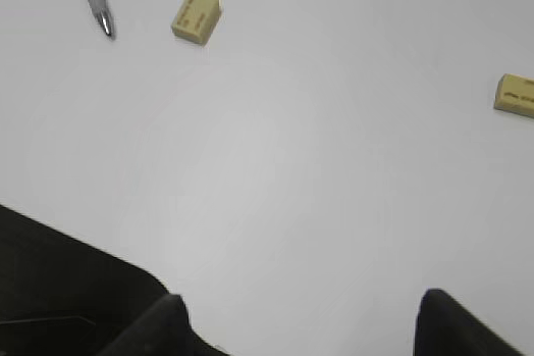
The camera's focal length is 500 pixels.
**Does a band rising from the image's bottom edge touch the pen at pixel (107, 24) before it touches the eraser at pixel (522, 96)? Format: JSON**
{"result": "no"}

**Listing them right to left as the camera sees them, which should I name first, the eraser at pixel (522, 96) or the pen at pixel (107, 24)? Format: JSON**
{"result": "the eraser"}

**If the image were flipped horizontally, which would be further left, the pen at pixel (107, 24) or the eraser at pixel (522, 96)? Format: JSON**
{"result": "the eraser"}

